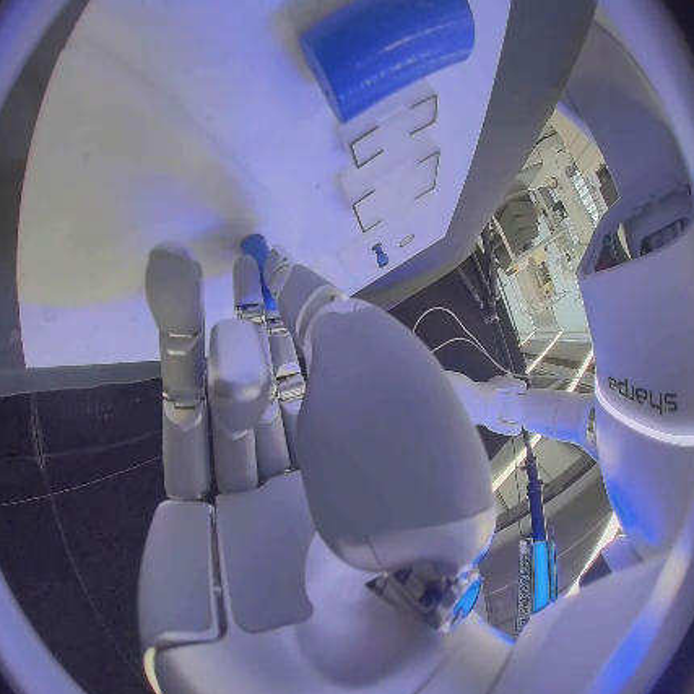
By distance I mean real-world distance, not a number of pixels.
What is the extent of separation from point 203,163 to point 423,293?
29.80 inches

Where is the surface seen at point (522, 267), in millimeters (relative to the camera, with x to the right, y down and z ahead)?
(2412, -833, 2381)

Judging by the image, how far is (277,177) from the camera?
105 millimetres

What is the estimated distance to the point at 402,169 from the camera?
0.404 feet

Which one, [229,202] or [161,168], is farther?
[229,202]

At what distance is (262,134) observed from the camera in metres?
0.078

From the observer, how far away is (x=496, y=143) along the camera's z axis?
15.8cm

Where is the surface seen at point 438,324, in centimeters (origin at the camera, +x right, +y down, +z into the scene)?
(32.2, -6.2, 73.8)

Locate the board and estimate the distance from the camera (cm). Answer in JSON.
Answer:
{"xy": [160, 143], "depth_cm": 5.3}

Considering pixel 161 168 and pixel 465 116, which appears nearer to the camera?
pixel 161 168

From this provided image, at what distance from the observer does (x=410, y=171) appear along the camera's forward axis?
0.414 feet

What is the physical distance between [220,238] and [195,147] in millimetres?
59

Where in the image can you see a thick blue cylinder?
(387, 44)

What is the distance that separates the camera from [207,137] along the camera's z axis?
0.065 metres

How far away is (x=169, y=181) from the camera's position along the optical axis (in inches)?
2.72

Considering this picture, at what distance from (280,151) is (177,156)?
0.051 metres

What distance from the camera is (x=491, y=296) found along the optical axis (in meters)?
0.677

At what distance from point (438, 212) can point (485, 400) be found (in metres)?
0.328

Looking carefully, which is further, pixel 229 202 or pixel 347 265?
pixel 347 265
